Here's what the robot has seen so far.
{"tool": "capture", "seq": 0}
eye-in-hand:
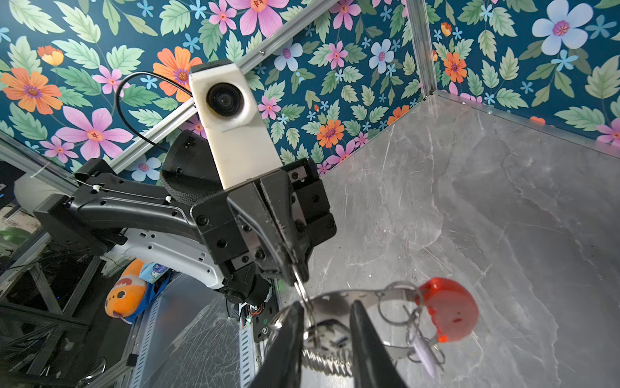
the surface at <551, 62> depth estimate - 426 millimeters
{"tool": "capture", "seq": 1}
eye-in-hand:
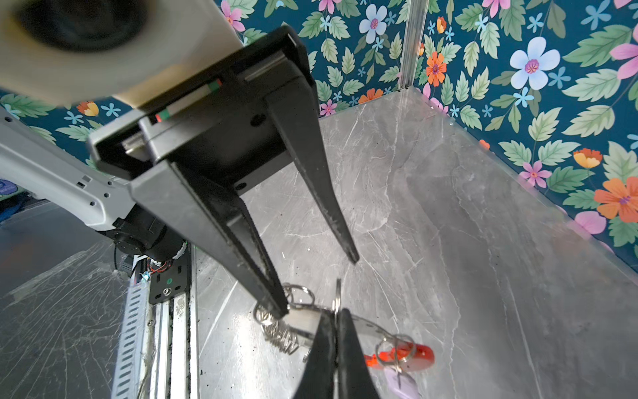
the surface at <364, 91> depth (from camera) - 773 millimeters
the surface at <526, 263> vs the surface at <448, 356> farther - the surface at <526, 263>
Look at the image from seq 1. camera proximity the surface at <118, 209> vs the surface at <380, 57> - the surface at <118, 209>
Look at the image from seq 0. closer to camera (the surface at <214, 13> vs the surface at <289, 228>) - the surface at <289, 228>
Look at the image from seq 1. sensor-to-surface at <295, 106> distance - 98 millimeters
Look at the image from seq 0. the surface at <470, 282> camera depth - 381 millimeters
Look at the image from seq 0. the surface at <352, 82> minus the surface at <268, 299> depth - 147 millimeters
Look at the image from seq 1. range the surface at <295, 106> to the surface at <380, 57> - 732 millimeters
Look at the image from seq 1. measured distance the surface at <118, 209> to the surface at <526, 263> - 678 millimeters
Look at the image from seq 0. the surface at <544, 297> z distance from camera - 325 millimeters
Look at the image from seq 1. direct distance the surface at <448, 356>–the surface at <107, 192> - 554 millimeters
